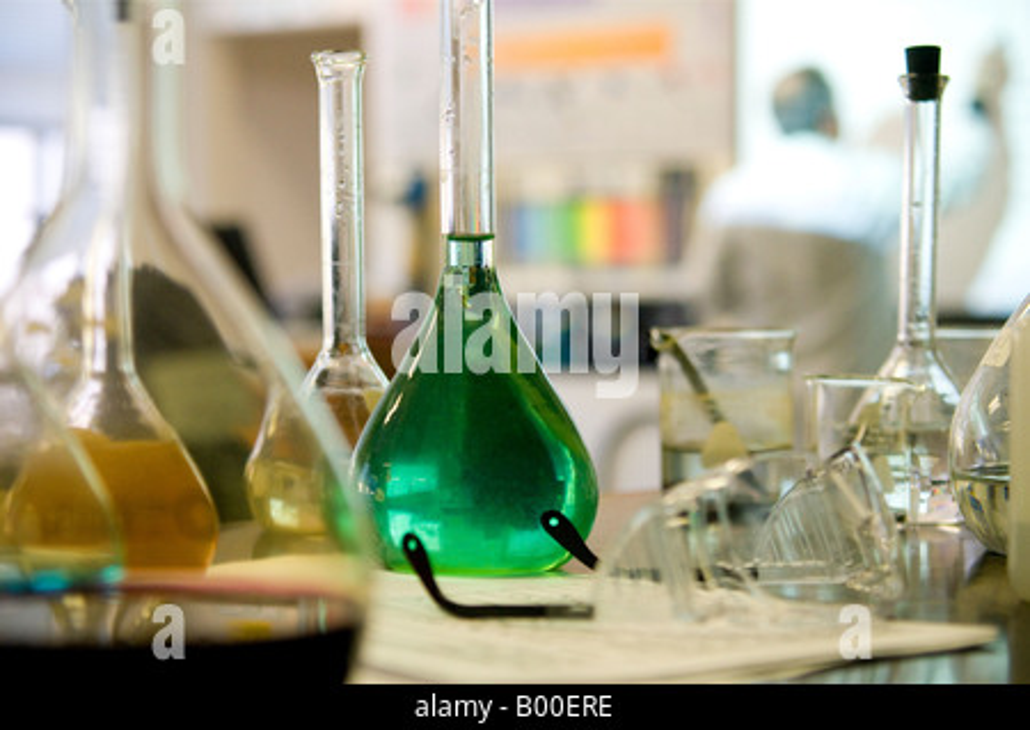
<question>distance from camera to the green liquid at (472, 445)?
1) 146.0 centimeters 2) 88.4 centimeters 3) 241.2 centimeters</question>
<answer>2</answer>
<question>Let me know the depth of the yellow liquid at (136, 500).
1) 44.0 centimeters 2) 26.1 centimeters 3) 74.2 centimeters</question>
<answer>3</answer>
<question>Could you estimate how far the spot at pixel (305, 557) is from the camera?
1) 70.1 centimeters 2) 117.8 centimeters 3) 24.8 centimeters 4) 41.6 centimeters</question>
<answer>1</answer>
